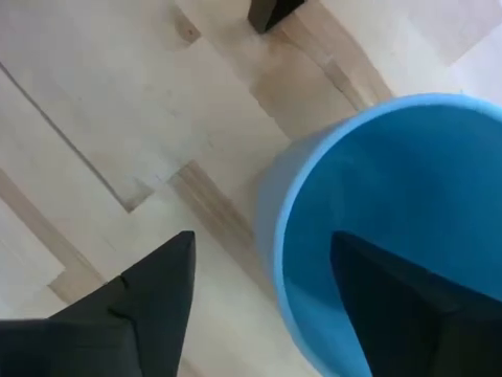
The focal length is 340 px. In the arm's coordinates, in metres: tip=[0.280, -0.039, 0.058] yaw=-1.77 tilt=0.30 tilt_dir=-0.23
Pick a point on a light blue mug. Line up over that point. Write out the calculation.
Light blue mug: at (433, 176)
Going straight down, the gripper lands at: (272, 244)
Gap right in the picture ≈ 0.071 m
Gap up in the picture ≈ 0.021 m
Picture right, in the arm's axes = (cos(yaw), sin(yaw)) = (cos(-1.77), sin(-1.77)) = (-0.198, -0.980)
Picture up, in the arm's axes = (-sin(yaw), cos(yaw)) = (0.980, -0.198)
Move = gap right × picture right + gap up × picture up = 0.071 × (-0.198, -0.980) + 0.021 × (0.980, -0.198) = (0.007, -0.074) m
New position = tip + move = (0.280, -0.039) + (0.007, -0.074) = (0.287, -0.113) m
Distance to move = √(0.007² + (-0.074)²) = 0.074 m
Lined up before moving (within 0.02 m)? 0.074 ≥ 0.02, so no
